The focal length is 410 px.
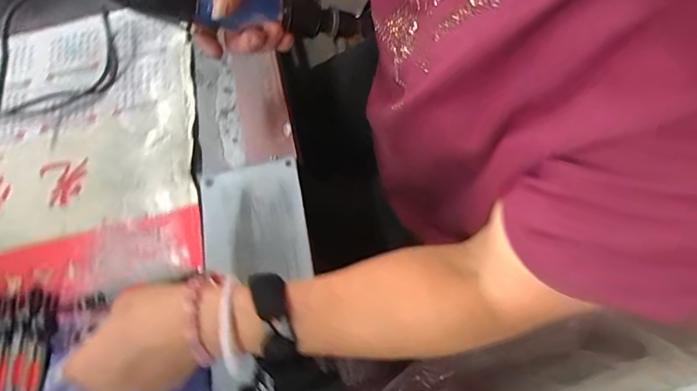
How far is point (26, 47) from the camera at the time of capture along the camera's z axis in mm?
512

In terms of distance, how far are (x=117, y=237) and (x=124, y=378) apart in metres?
0.164

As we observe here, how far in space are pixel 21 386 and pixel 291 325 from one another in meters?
0.267

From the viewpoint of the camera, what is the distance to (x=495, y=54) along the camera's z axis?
201 mm

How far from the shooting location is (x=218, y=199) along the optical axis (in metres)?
0.394

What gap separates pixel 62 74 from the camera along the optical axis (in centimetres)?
49.5

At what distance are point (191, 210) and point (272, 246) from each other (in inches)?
3.73

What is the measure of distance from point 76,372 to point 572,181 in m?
0.309

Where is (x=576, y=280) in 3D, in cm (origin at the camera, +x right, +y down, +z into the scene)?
(10.5, 3.9, 18.8)

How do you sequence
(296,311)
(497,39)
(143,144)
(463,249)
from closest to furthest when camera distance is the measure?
(497,39) < (296,311) < (463,249) < (143,144)

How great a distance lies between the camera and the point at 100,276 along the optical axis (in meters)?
0.387

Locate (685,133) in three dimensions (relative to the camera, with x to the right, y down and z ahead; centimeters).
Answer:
(10.7, -2.0, 12.6)

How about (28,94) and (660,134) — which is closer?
(660,134)

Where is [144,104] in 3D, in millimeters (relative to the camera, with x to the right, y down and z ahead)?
(-221, -100, 455)

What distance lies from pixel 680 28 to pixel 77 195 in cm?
48.4

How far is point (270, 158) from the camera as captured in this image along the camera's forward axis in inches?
16.08

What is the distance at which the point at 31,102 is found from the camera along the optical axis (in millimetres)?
455

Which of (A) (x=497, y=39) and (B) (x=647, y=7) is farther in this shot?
(A) (x=497, y=39)

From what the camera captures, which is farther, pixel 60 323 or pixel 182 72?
pixel 182 72

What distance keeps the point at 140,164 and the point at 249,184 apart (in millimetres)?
125

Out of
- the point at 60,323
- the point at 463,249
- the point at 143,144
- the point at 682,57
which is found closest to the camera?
the point at 682,57

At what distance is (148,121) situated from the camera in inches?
17.61

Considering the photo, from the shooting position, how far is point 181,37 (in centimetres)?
47.6
